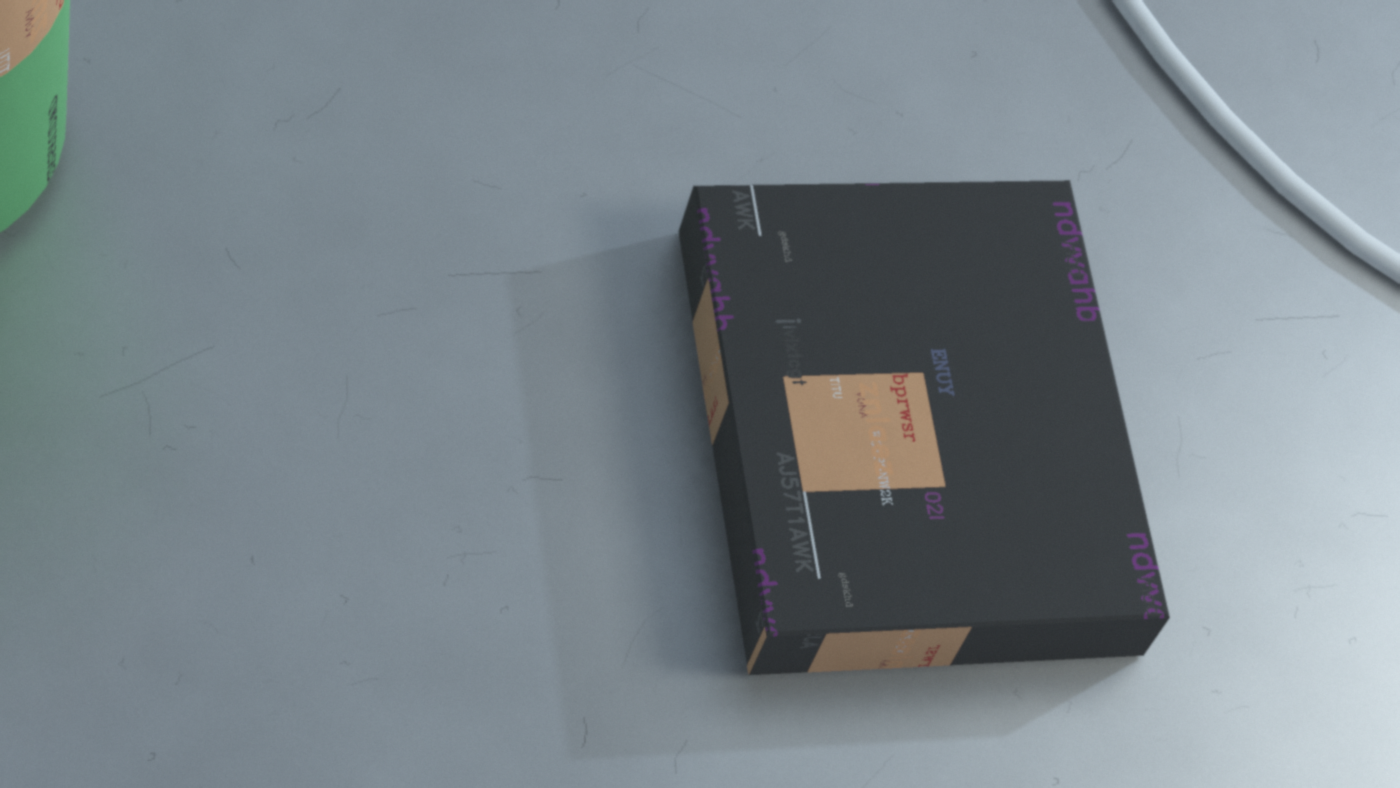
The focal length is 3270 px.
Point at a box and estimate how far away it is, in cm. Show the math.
Location: (916, 427)
Endpoints: (885, 183), (961, 664)
Apparent span = √((961 - 885)² + (664 - 183)²) = 487 px
Physical span ≈ 12.1 cm
Depth = focal length · physical span / apparent span = 3270 · 12.1 / 487 = 81.2 cm
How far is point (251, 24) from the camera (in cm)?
80.7
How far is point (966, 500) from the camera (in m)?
0.75
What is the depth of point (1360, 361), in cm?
81.8
